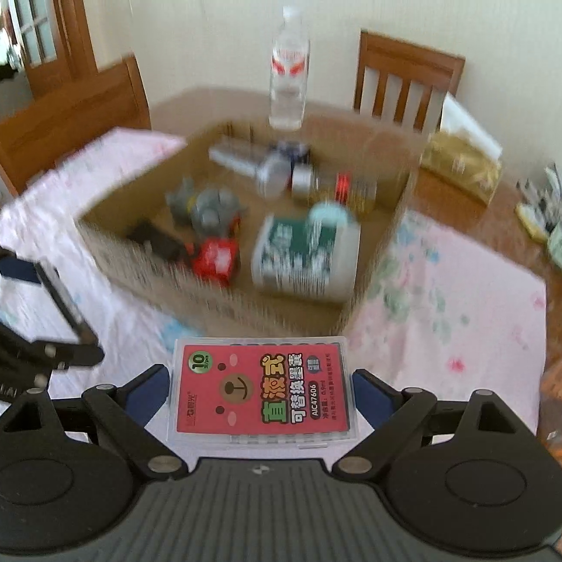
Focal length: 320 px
far object the pink floral cloth located at column 450, row 319 vs the red label located at column 234, row 389 ... the pink floral cloth
true distance the gold bag located at column 450, row 157 to the red label located at column 234, row 389 ... 477 mm
farther from camera (the cardboard box located at column 241, row 311 vs the gold bag located at column 450, row 157) ... the gold bag
max dimension of the red label located at column 234, row 389 ... 71 mm
